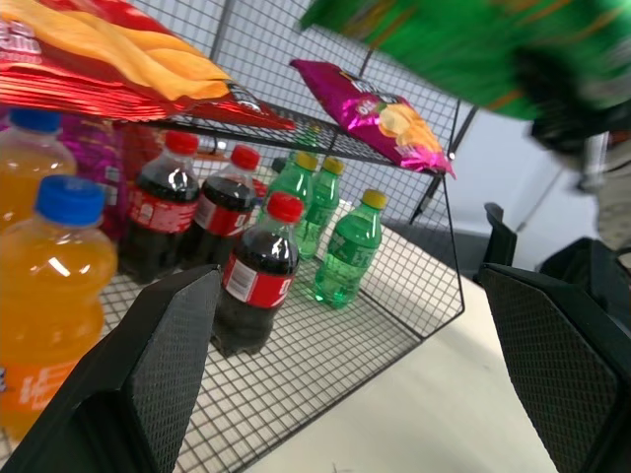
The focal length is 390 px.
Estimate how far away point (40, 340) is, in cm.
20.5
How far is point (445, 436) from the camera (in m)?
0.374
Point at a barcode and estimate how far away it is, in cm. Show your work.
Pixel: (242, 280)
Endpoints: (229, 276), (252, 286)
Apparent size = sqrt((252 - 229)**2 + (286 - 276)**2) = 25 px
Real size ~ 2.2 cm
Depth = focal length * real size / apparent size = 390 * 2.2 / 25 = 34.3 cm
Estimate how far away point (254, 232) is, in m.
0.324
